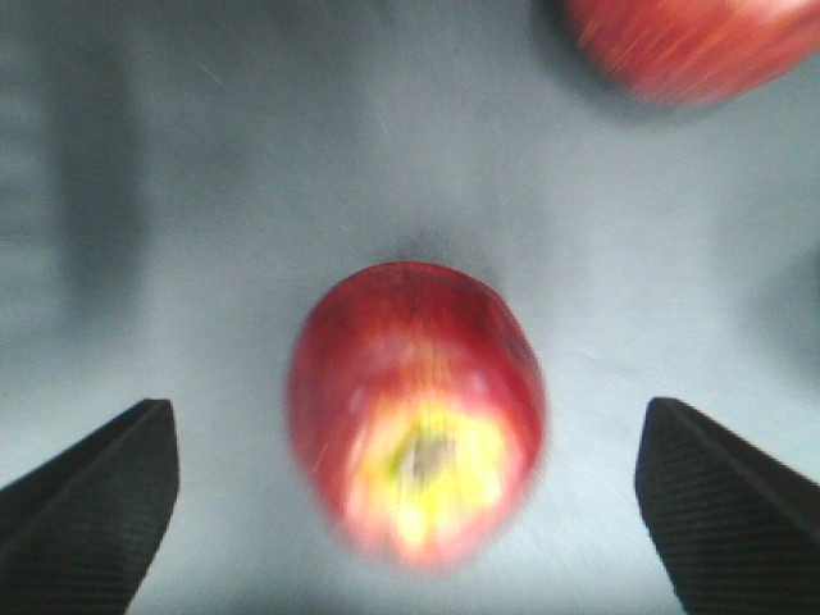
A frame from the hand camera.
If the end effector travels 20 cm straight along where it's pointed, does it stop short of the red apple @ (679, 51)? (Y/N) N
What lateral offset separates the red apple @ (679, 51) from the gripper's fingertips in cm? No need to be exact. Right 7 cm
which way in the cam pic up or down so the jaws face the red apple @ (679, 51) Up
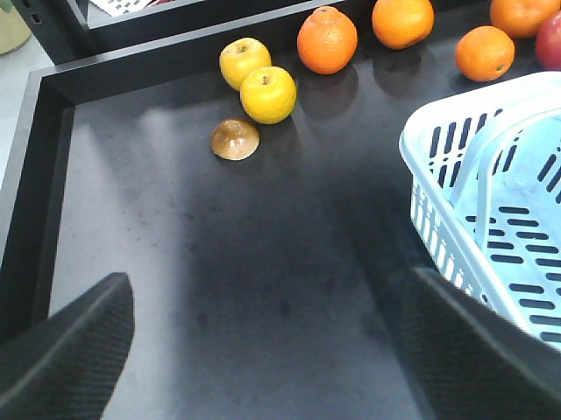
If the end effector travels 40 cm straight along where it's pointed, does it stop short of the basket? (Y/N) N
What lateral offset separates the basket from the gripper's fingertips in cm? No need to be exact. Right 15 cm
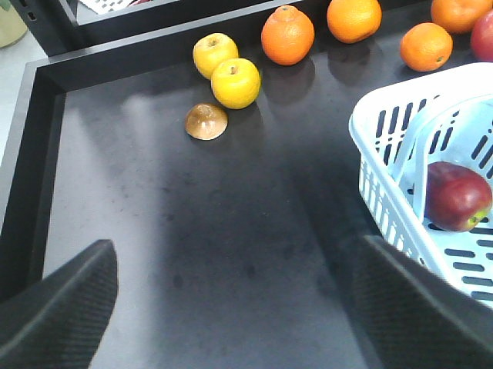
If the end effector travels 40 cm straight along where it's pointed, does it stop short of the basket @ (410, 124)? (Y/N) N
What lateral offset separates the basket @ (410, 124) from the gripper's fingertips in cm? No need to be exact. Right 14 cm
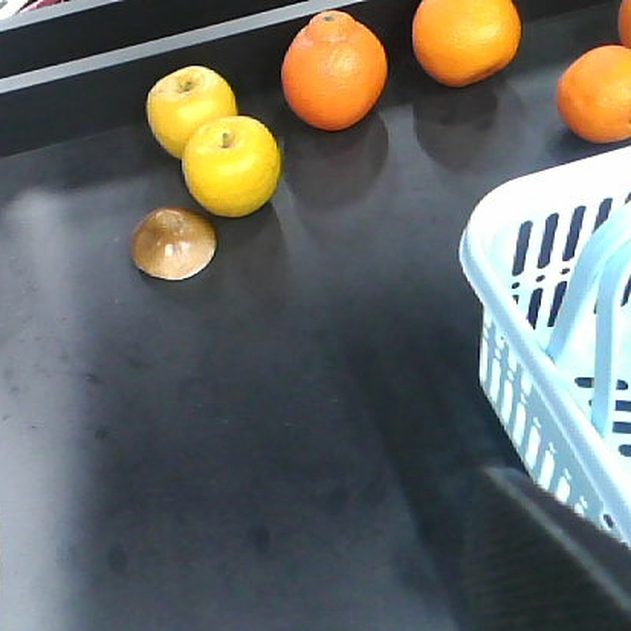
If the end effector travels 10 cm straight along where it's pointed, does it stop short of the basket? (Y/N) Y
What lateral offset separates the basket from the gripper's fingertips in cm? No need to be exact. Right 15 cm
